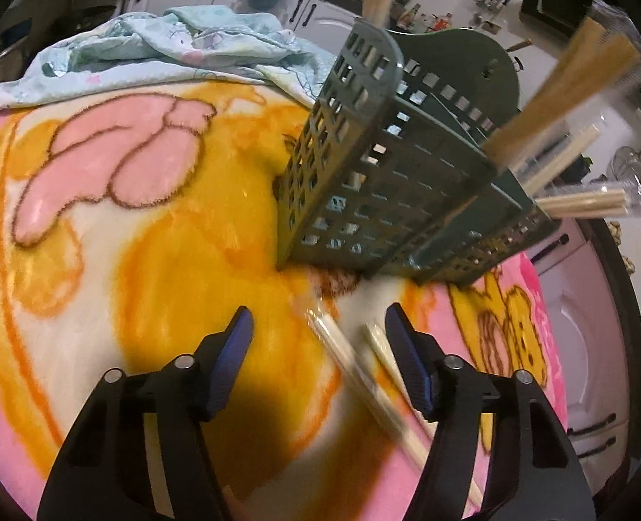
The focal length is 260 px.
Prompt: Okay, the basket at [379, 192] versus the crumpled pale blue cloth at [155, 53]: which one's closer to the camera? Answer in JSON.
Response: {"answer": "basket"}

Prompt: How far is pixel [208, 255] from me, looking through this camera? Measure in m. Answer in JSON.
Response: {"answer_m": 0.125}

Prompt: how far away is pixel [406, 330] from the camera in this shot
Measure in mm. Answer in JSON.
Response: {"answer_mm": 94}

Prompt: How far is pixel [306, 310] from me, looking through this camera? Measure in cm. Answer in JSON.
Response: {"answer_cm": 13.4}

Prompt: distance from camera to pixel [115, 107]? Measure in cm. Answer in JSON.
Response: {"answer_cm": 13.8}

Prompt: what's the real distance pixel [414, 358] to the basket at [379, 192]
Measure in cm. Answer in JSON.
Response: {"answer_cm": 6.5}

